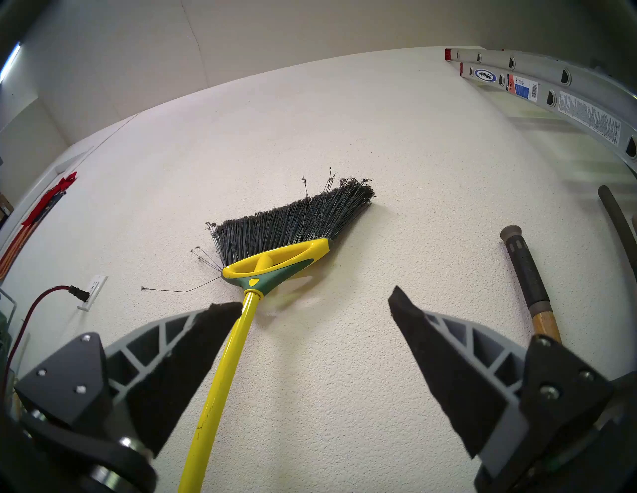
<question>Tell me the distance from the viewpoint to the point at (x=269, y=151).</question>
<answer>876 mm</answer>
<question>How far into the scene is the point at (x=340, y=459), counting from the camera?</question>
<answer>278 mm</answer>
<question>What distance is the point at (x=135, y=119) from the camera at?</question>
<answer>2079 mm</answer>
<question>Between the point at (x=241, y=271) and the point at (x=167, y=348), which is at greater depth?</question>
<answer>the point at (x=241, y=271)</answer>
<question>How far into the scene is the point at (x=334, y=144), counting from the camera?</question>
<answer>813 mm</answer>
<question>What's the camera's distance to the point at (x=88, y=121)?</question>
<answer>2361 mm</answer>
